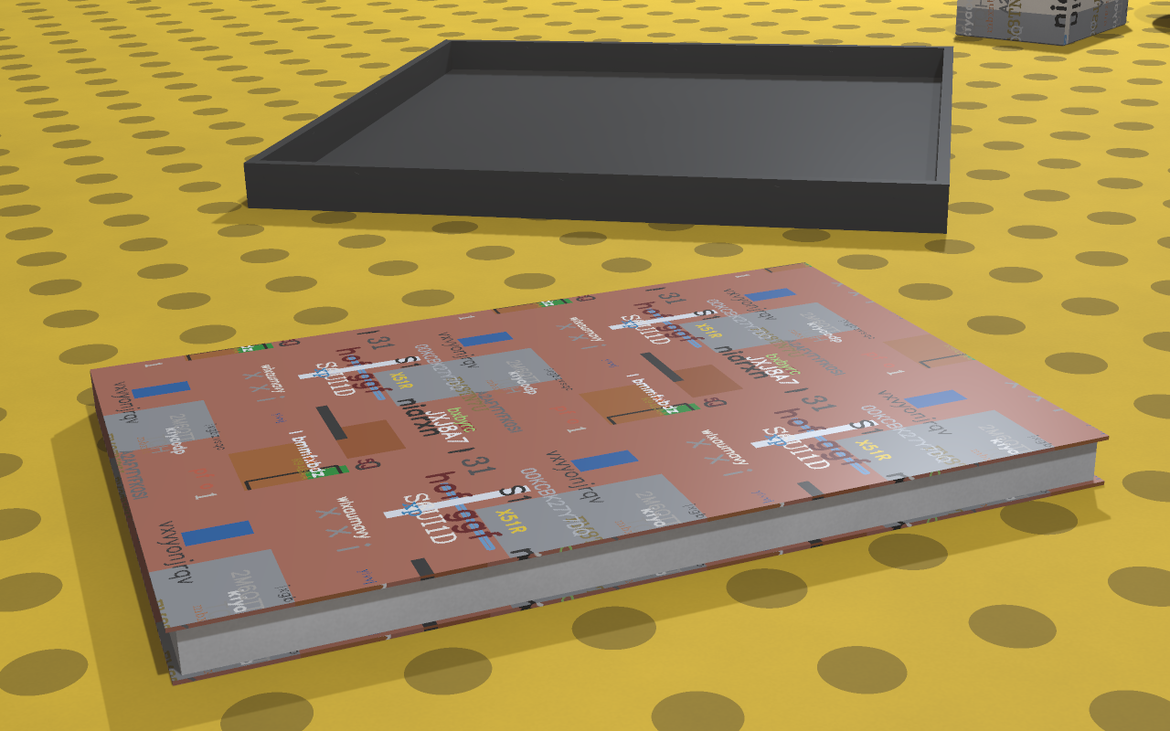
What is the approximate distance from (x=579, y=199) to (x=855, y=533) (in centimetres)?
26.4

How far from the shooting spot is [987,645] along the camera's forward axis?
12.46 inches

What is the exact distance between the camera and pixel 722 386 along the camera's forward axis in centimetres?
41.1

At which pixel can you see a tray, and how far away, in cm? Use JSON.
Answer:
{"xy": [635, 131], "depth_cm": 71.9}

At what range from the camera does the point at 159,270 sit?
555mm

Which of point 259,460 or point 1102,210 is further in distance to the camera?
point 1102,210

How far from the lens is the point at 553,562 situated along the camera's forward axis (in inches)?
13.16

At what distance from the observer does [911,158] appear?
0.66 meters

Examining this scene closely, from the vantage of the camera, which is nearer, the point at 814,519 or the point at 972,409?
the point at 814,519

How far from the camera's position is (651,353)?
434mm

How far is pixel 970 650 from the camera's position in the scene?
0.32 metres

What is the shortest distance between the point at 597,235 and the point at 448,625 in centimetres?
27.4

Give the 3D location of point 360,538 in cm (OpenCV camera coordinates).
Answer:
(-4.7, 3.6, 33.8)

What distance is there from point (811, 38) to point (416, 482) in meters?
0.64

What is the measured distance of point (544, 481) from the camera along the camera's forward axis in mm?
362

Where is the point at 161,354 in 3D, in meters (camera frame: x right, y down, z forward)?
(-0.126, -0.003, 0.479)

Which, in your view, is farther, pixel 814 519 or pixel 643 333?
pixel 643 333
